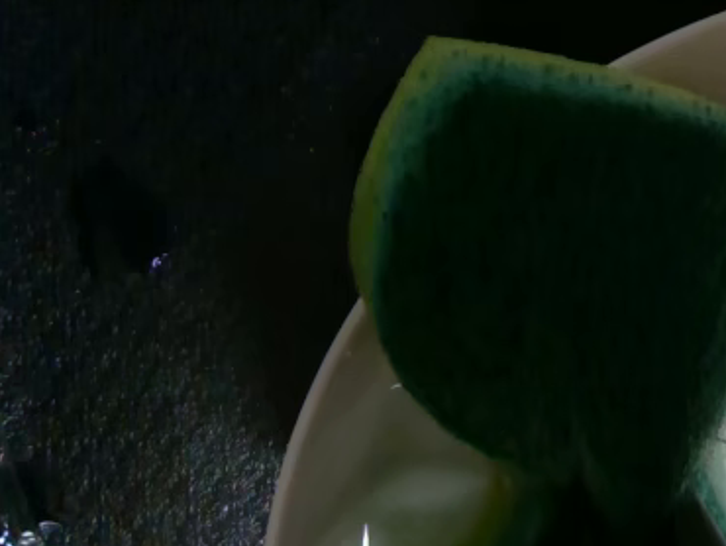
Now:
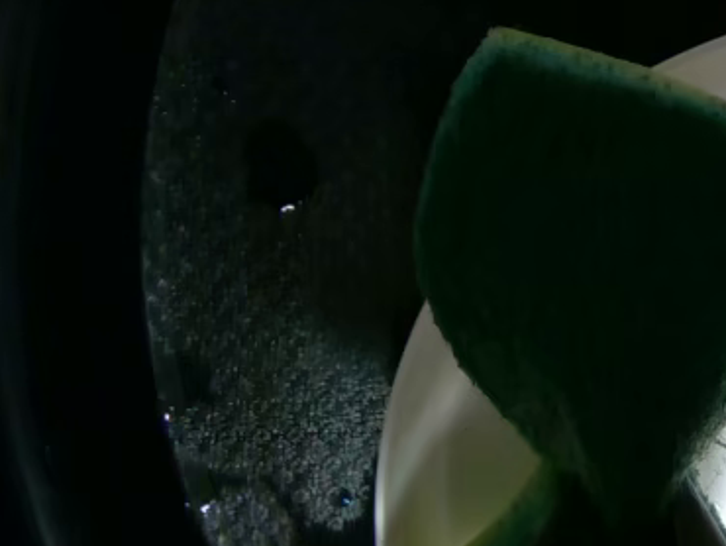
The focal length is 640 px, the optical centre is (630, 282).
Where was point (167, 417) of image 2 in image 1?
[14, 544]
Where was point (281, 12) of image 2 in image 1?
[95, 20]
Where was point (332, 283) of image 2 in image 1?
[207, 367]
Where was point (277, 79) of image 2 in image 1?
[102, 110]
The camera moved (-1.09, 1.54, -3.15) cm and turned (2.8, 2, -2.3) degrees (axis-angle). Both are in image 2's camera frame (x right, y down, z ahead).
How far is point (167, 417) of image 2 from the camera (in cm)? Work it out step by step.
Same point in image 1: (14, 544)
Lens distortion: small
With the camera's turn undone = (14, 544) rotated by (-2.8, -2, 2.3) degrees = (-56, 564)
Shift in x = -56 − 167 = -223 px
Pixels from centre = -56 − 630 = -686 px
Depth = (focal length × move right − pixels from centre × move ahead) / shift = (640 × (-1.09) − (-686) × (-3.15)) / (-223) = (-697.6 − 2160.9) / (-223) = -2858.5 / (-223) = 12.8 cm
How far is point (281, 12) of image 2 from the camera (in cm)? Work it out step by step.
Same point in image 1: (95, 20)
Lens distortion: too large to triangulate
Depth by eye ≈ 11.9 cm
